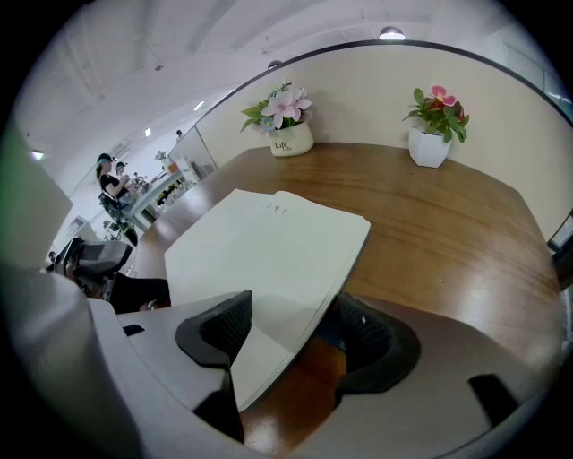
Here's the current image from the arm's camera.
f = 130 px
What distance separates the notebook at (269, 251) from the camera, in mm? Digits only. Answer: 122
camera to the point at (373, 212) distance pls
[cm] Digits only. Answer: 15.3
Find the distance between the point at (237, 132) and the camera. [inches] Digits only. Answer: 21.3
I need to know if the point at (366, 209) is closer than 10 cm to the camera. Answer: No
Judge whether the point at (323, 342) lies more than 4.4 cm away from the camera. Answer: Yes
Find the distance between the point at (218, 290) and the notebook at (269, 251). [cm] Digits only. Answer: 6.3
